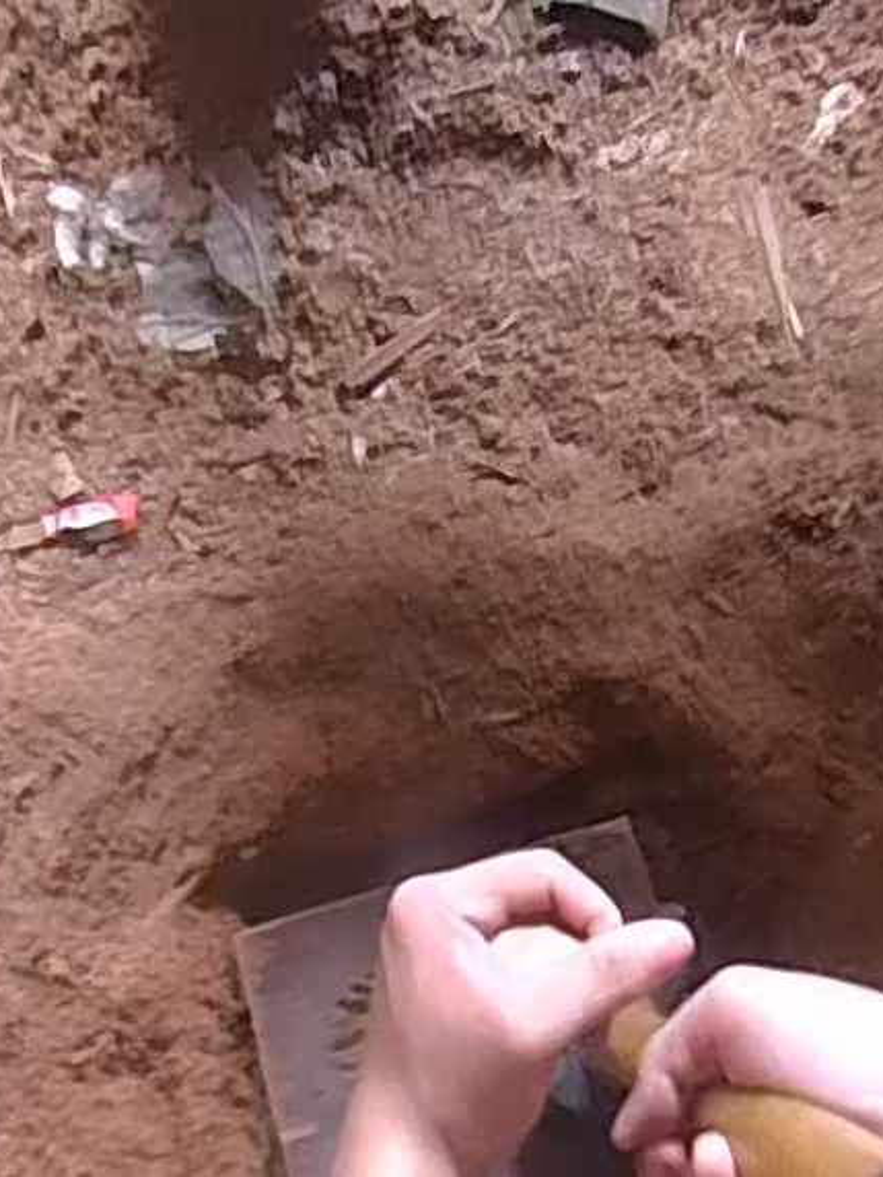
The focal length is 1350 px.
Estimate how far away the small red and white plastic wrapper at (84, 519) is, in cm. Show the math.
Opposite edges: (42, 531), (141, 509)
True size ≈ 4.9 cm
Size in pixels = √((141 − 42)² + (531 − 509)²) = 101 px
Depth = focal length × true size / size in pixels = 1350 × 4.9 / 101 = 65.5 cm
